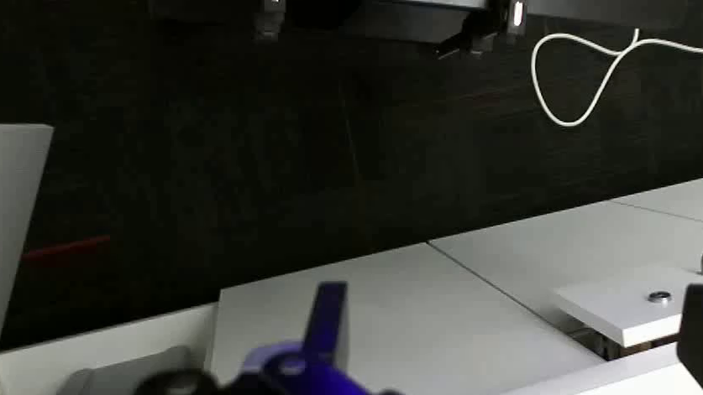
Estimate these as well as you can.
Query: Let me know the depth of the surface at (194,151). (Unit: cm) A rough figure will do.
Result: The camera is 130 cm from the surface at (194,151).
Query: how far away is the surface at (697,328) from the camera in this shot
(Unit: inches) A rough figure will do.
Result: The camera is 6 in from the surface at (697,328).
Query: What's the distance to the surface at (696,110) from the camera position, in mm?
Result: The depth is 1502 mm.
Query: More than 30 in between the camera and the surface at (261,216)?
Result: Yes.
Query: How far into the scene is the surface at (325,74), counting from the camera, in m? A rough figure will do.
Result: Roughly 1.32 m from the viewpoint.
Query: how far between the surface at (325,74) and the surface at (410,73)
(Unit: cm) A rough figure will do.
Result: Around 18 cm.
